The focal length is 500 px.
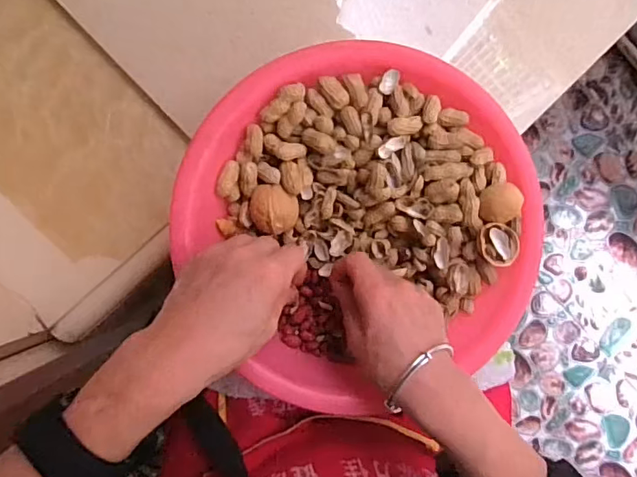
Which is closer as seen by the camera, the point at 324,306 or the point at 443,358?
the point at 443,358

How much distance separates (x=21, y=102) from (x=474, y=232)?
0.400 meters

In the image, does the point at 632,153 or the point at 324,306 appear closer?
the point at 324,306

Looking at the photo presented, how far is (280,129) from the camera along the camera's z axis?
0.373m

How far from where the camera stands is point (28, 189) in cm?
44.8

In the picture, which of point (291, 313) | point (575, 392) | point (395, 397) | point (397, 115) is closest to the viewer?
point (395, 397)

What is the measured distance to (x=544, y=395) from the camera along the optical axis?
874 millimetres

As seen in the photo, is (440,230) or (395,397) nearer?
(395,397)

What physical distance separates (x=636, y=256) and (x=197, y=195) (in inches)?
33.66

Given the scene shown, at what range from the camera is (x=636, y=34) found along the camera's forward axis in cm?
85.6

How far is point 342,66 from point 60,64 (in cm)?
25.9

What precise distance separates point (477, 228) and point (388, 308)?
0.331 ft

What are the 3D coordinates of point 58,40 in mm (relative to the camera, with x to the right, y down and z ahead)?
(-225, -173, 455)

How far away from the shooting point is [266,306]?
0.311 metres

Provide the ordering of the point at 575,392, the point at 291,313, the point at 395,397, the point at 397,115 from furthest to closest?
the point at 575,392 → the point at 291,313 → the point at 397,115 → the point at 395,397

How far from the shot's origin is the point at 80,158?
1.478 feet

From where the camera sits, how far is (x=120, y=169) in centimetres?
45.5

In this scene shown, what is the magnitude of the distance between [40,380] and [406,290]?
1.031ft

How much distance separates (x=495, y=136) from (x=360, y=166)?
105mm

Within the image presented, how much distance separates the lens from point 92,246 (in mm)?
454

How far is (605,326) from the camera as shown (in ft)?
2.897

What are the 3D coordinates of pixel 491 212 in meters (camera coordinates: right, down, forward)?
(0.130, -0.019, 0.366)

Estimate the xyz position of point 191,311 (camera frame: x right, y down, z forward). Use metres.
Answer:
(-0.073, 0.043, 0.297)
